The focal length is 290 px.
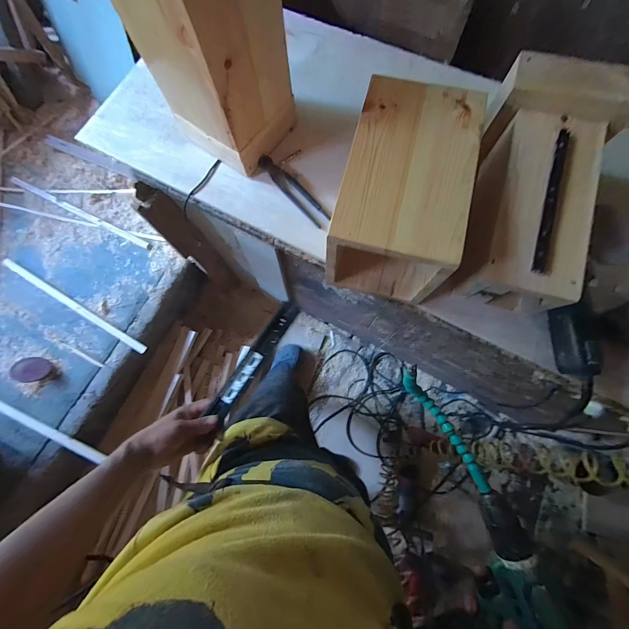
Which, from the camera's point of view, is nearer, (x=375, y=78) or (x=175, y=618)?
(x=175, y=618)

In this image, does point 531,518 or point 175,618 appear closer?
point 175,618

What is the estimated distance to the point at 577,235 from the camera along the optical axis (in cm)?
44.6

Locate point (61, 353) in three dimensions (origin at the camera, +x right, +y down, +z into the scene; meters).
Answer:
(-0.902, 0.139, 1.027)

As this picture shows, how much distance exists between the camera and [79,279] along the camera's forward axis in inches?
43.51

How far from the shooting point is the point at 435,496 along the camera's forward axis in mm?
1227

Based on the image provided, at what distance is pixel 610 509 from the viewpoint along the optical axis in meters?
1.18

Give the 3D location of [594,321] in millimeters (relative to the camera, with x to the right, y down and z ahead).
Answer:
(500, 13, 515)

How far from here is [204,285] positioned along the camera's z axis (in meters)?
1.33

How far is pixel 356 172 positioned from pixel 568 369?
51.2 centimetres

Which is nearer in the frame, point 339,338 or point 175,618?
point 175,618

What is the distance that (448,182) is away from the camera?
42.6 centimetres

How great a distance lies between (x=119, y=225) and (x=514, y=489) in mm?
1932

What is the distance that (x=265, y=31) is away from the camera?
48.6 centimetres

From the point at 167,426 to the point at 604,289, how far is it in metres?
0.85

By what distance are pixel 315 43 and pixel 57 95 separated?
4.031 feet

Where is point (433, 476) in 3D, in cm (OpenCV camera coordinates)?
(51.3, 69.7, 124.1)

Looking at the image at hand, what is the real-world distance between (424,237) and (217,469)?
44.2cm

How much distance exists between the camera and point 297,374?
4.394ft

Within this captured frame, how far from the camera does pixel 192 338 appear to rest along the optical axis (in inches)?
46.49

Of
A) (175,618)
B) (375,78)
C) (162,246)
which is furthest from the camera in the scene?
(162,246)

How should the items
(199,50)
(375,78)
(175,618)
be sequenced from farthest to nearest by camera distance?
(375,78), (199,50), (175,618)

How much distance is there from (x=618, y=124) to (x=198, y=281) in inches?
51.61
